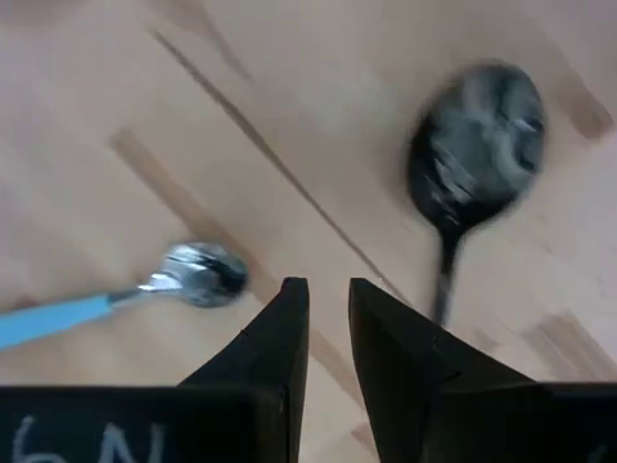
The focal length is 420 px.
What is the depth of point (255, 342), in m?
0.07
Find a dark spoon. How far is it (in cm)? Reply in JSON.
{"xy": [477, 143], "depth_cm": 12.0}
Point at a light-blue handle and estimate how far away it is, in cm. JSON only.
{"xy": [18, 327], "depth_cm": 19.1}
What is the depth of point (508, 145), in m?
0.12
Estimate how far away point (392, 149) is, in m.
0.14
